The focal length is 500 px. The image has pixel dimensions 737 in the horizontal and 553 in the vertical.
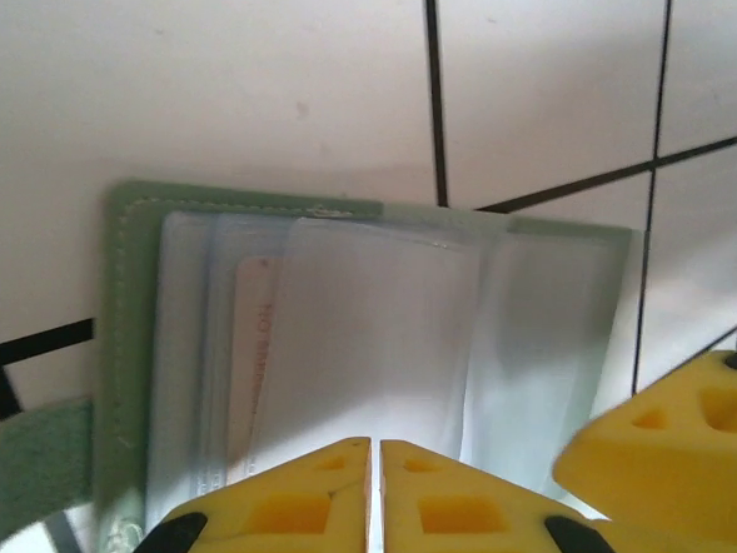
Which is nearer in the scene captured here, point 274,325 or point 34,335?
point 34,335

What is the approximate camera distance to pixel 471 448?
0.156 metres

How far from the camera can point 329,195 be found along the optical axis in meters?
0.109

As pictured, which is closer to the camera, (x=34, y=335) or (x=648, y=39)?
(x=34, y=335)

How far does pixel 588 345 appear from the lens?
0.182 metres

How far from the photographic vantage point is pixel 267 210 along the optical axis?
0.101 metres

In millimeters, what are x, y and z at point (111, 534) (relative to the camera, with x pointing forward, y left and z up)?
(98, 52, -52)

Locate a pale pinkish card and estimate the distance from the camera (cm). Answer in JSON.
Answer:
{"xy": [253, 354], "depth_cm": 10.4}

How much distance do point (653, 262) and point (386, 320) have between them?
130 mm

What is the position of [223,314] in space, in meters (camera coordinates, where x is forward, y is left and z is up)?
(0.099, 0.029, -0.008)

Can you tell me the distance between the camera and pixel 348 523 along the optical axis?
61mm

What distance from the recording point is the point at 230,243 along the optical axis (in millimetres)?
97

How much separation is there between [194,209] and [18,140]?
29 millimetres

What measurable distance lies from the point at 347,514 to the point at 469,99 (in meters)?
0.100

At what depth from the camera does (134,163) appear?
8.7 centimetres

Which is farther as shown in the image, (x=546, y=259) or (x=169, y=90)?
(x=546, y=259)

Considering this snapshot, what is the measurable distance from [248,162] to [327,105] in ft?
0.068

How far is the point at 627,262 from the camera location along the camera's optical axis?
0.182 metres
